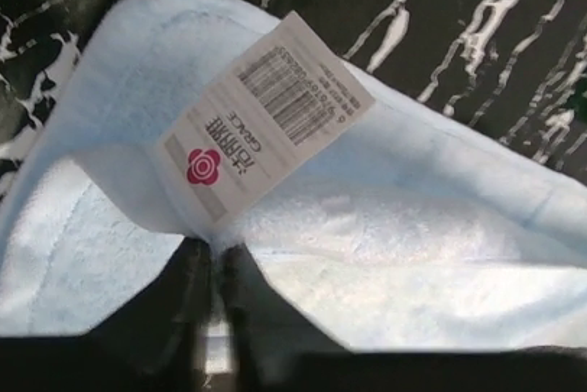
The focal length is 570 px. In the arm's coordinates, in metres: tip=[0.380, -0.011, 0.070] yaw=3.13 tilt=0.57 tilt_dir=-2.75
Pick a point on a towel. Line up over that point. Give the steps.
Towel: pixel (417, 236)
Spot straight below the gripper: (216, 248)
Error right in the image: about 0.147 m
Error up in the image: about -0.099 m, ignoring height (the point only appears above the landing spot because of the viewpoint)
Image right, in the arm's axes = (cos(yaw), sin(yaw)) = (cos(3.13), sin(3.13)) = (-1.000, 0.012)
Image up, in the arm's axes = (-sin(yaw), cos(yaw)) = (-0.012, -1.000)
Move = error right * image right + error up * image up = 0.147 * (-1.000, 0.012) + (-0.099) * (-0.012, -1.000) = (-0.146, 0.101) m
New position = tip + move = (0.380, -0.011) + (-0.146, 0.101) = (0.234, 0.090) m
Distance to move = sqrt((-0.146)^2 + 0.101^2) = 0.178 m
Already lined up (within 0.02 m)? 0.178 >= 0.02, so no
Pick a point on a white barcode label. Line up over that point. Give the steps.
White barcode label: pixel (288, 96)
Spot straight below the gripper: (216, 248)
Error right in the image: about 0.024 m
Error up in the image: about 0.036 m
Image right, in the arm's axes = (cos(yaw), sin(yaw)) = (cos(3.13), sin(3.13)) = (-1.000, 0.012)
Image up, in the arm's axes = (-sin(yaw), cos(yaw)) = (-0.012, -1.000)
Move = error right * image right + error up * image up = 0.024 * (-1.000, 0.012) + 0.036 * (-0.012, -1.000) = (-0.024, -0.036) m
New position = tip + move = (0.380, -0.011) + (-0.024, -0.036) = (0.356, -0.047) m
Distance to move = sqrt((-0.024)^2 + (-0.036)^2) = 0.043 m
Already lined up (within 0.02 m)? 0.043 >= 0.02, so no
